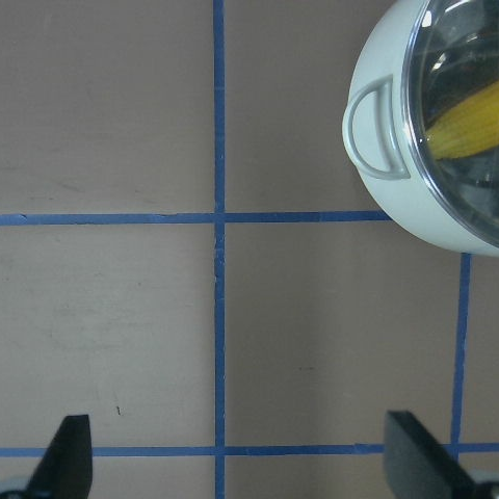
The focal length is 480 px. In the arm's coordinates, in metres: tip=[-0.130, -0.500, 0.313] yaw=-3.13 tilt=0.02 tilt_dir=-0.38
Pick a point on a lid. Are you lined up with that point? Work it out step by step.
Lid: at (465, 68)
Spot straight below the gripper: (213, 278)
Offset right in the image ≈ 0.213 m
Offset up in the image ≈ 0.185 m
Image right, in the arm's axes = (cos(yaw), sin(yaw)) = (cos(-3.13), sin(-3.13)) = (-1.000, -0.012)
Image up, in the arm's axes = (-sin(yaw), cos(yaw)) = (0.012, -1.000)
Move = offset right · image right + offset up · image up = 0.213 · (-1.000, -0.012) + 0.185 · (0.012, -1.000) = (-0.211, -0.188) m
New position = tip + move = (-0.130, -0.500) + (-0.211, -0.188) = (-0.341, -0.688) m
Distance to move = √((-0.211)² + (-0.188)²) = 0.283 m
Lined up (within 0.02 m)? 0.283 ≥ 0.02, so no
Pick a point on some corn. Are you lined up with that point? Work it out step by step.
Corn: at (488, 120)
Spot straight below the gripper: (213, 278)
Offset right in the image ≈ 0.209 m
Offset up in the image ≈ 0.135 m
Image right, in the arm's axes = (cos(yaw), sin(yaw)) = (cos(-3.13), sin(-3.13)) = (-1.000, -0.012)
Image up, in the arm's axes = (-sin(yaw), cos(yaw)) = (0.012, -1.000)
Move = offset right · image right + offset up · image up = 0.209 · (-1.000, -0.012) + 0.135 · (0.012, -1.000) = (-0.207, -0.138) m
New position = tip + move = (-0.130, -0.500) + (-0.207, -0.138) = (-0.337, -0.638) m
Distance to move = √((-0.207)² + (-0.138)²) = 0.249 m
Lined up (within 0.02 m)? 0.249 ≥ 0.02, so no
